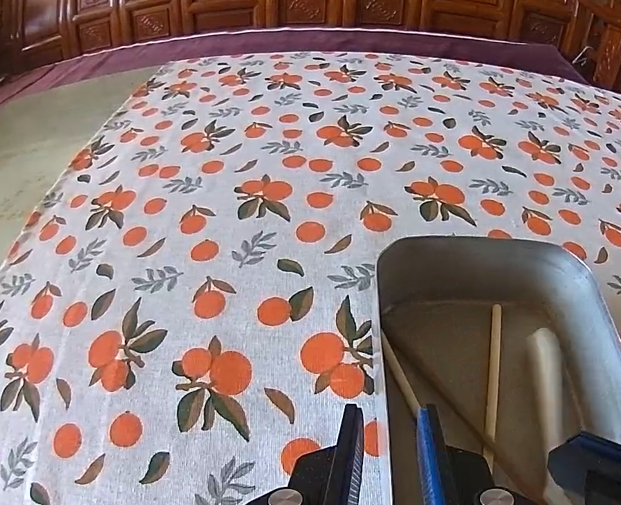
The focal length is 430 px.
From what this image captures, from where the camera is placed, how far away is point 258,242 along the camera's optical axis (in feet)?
1.005

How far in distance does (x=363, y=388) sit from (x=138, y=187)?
0.899ft

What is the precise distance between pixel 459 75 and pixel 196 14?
0.968 meters

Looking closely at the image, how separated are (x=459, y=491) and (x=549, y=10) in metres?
1.381

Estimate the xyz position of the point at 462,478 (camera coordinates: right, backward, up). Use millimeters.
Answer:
(33, -82, -50)

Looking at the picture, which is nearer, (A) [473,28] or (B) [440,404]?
(B) [440,404]

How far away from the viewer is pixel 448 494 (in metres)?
0.075

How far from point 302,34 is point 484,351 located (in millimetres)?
1056

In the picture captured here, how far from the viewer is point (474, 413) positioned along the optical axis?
202 millimetres

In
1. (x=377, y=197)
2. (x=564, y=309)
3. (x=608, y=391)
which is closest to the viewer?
(x=608, y=391)

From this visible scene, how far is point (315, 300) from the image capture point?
265 mm

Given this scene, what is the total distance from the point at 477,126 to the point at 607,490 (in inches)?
15.81

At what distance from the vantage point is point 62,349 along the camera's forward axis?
250mm

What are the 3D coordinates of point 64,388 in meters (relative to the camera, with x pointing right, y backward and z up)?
(-0.159, -0.229, -0.077)

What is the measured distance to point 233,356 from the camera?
0.785 ft

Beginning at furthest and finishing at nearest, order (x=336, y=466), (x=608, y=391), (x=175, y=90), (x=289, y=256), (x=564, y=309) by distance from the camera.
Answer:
(x=175, y=90) → (x=289, y=256) → (x=564, y=309) → (x=608, y=391) → (x=336, y=466)

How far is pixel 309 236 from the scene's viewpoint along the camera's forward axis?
12.14 inches

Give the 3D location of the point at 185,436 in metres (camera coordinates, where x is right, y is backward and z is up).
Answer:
(-0.069, -0.205, -0.094)

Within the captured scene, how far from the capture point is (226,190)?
0.354 m

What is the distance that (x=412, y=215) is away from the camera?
0.320 m

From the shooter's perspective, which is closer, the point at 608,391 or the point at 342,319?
the point at 608,391

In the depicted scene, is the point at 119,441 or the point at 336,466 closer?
the point at 336,466

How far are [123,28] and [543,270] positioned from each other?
1445 millimetres
